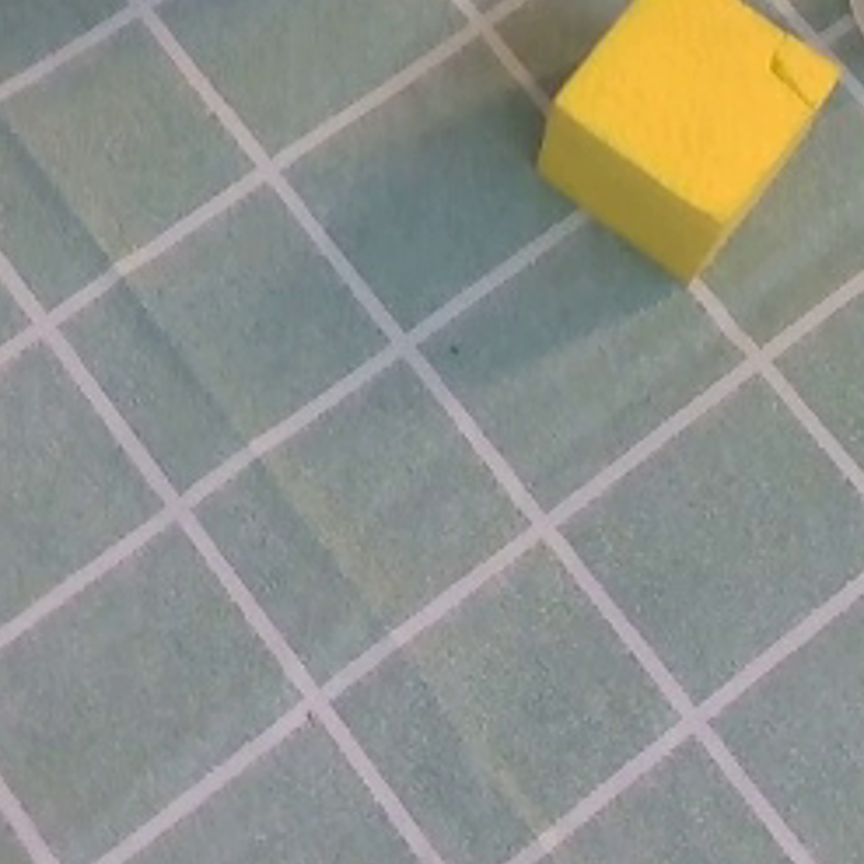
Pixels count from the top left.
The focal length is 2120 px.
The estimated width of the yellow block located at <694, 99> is 3.6 centimeters.
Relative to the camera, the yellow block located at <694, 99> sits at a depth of 35.2 centimeters.
